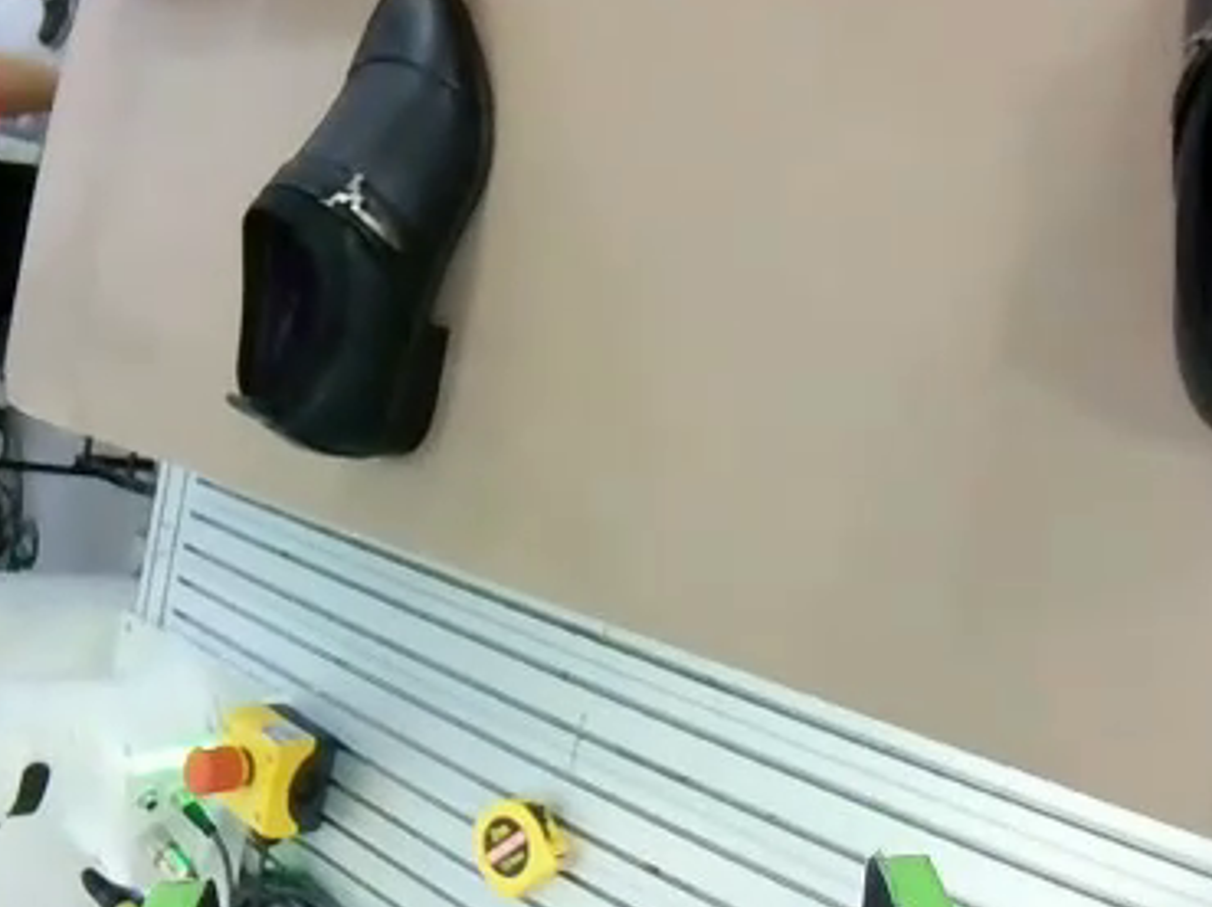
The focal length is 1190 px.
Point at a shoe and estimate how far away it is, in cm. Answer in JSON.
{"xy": [352, 234], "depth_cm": 56.4}
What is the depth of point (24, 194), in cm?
188.6
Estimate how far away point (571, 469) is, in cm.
56.5
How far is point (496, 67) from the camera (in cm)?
60.3
